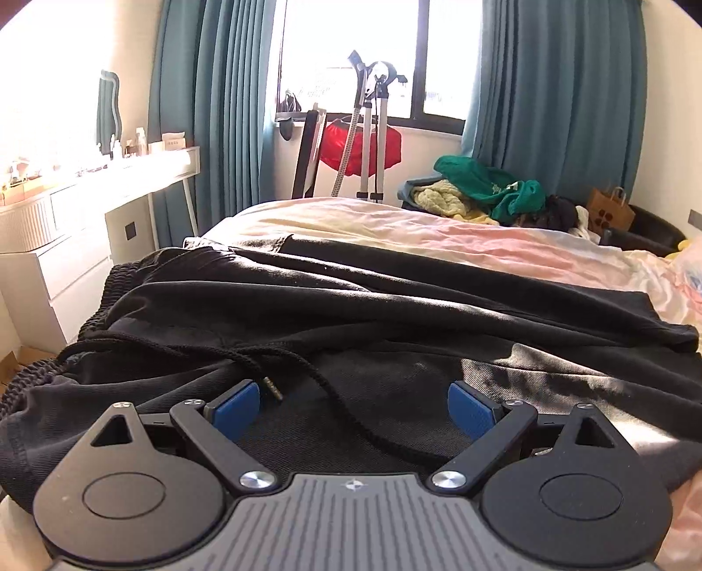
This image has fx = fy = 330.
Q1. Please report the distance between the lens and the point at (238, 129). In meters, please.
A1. About 1.536 meters.

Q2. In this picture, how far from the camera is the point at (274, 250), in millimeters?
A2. I'd estimate 419 millimeters.

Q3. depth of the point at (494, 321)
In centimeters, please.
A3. It's about 30.6 centimeters away.

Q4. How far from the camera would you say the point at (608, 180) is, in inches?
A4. Looks like 61.1 inches.

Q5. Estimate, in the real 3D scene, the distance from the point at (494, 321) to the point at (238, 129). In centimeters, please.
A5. Roughly 175.5 centimeters in a straight line.

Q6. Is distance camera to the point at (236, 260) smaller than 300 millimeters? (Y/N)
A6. N

